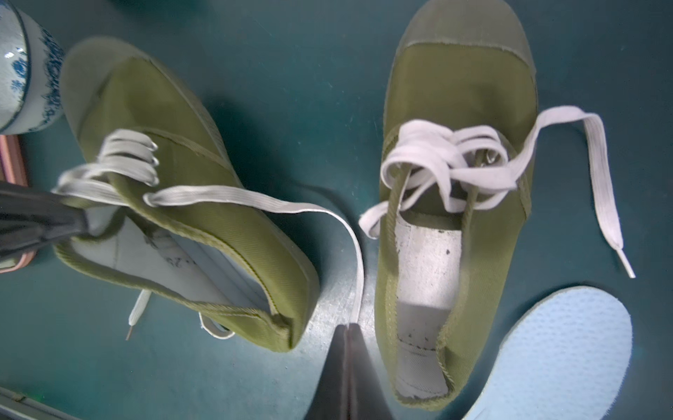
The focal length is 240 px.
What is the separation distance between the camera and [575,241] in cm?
18.4

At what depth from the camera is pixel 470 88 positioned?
14.6 centimetres

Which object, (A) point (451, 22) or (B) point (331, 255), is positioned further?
(B) point (331, 255)

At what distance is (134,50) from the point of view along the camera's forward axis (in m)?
0.162

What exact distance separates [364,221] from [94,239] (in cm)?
16.9

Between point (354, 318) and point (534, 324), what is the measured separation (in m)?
0.145

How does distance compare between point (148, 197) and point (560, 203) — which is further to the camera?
point (560, 203)

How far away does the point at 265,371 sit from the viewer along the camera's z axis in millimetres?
240

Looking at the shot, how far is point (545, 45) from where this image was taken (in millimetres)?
183

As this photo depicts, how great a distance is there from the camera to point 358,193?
0.215m

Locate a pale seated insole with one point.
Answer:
(175,262)

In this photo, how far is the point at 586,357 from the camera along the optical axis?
7.26 inches

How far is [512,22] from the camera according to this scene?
149 millimetres

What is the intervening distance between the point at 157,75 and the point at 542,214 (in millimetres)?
303

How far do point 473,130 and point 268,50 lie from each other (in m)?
0.201

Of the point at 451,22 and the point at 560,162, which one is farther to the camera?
the point at 560,162

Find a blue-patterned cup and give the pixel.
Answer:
[25,73]

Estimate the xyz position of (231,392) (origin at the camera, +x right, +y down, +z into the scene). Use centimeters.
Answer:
(-11.5, 18.4, 24.9)

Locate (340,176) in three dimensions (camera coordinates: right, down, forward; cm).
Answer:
(0.0, -2.6, 21.7)
